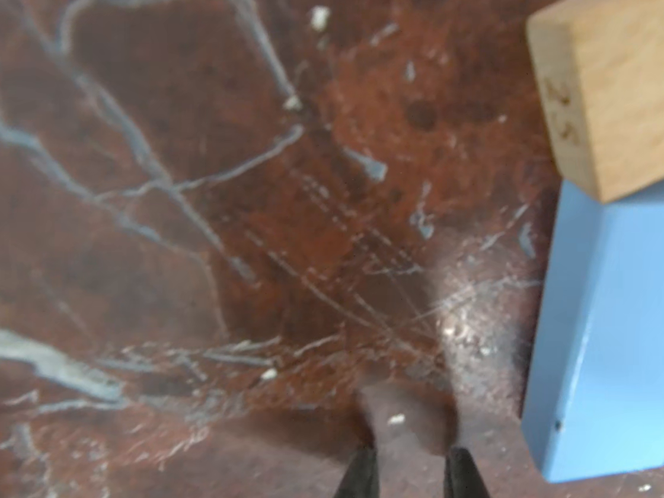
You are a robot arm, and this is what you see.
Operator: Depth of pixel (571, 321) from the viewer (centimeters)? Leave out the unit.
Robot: 6.4
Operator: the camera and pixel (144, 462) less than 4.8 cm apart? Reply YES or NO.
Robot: NO
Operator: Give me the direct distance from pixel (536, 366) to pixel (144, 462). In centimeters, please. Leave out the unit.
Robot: 8.8
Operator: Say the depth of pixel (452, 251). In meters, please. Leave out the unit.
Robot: 0.072
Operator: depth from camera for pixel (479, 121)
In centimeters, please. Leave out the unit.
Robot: 6.1
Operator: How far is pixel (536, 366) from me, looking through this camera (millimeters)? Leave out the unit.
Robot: 78
